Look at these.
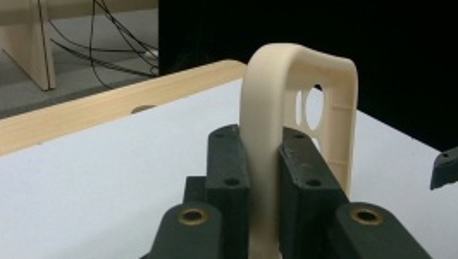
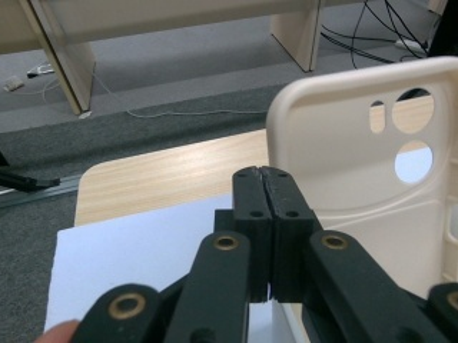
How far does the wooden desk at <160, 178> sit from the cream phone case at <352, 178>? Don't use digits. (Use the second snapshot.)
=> Twenty-three centimetres.
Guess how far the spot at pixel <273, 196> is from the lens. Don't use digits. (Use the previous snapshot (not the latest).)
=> Ten centimetres.
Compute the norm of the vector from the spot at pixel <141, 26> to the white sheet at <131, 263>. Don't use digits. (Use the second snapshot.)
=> One hundred forty-two centimetres.
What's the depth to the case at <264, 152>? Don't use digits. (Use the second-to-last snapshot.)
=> Ten centimetres.
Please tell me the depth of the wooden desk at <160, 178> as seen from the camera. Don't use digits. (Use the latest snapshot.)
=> Thirty-two centimetres.
